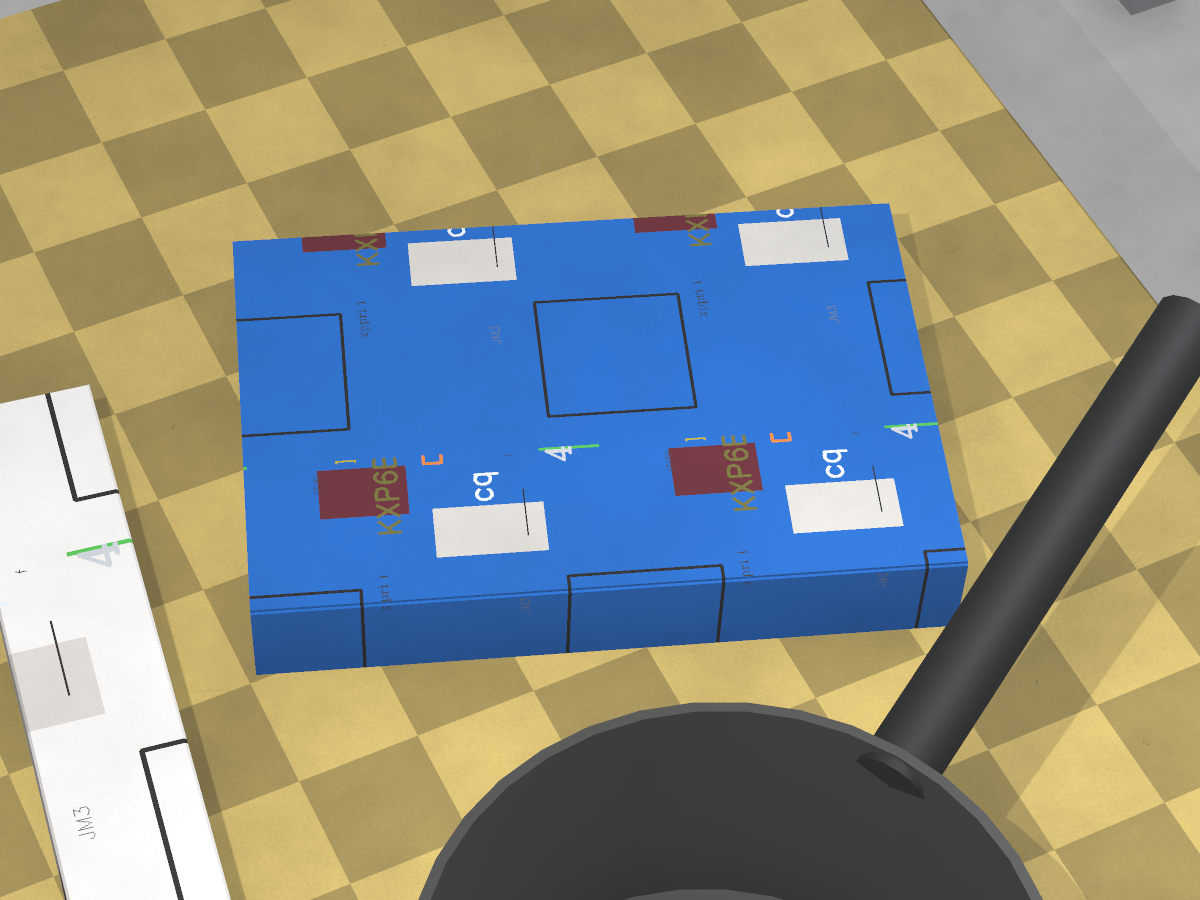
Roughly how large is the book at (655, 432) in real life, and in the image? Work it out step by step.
True span ≈ 22.0 cm
Opposite edges: (243, 458), (935, 415)
Span in pixels = √((935 - 243)² + (458 - 415)²) = 693 px
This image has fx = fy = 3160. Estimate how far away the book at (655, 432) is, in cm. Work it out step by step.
Depth = focal length · true span / span in pixels = 3160 · 22.0 / 693 = 100.3 cm
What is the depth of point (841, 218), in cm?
105.8
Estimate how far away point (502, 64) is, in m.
1.144
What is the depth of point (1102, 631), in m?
0.997
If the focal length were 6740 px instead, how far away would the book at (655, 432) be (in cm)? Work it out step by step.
Depth = focal length · true span / span in pixels = 6740 · 22.0 / 693 = 214.0 cm
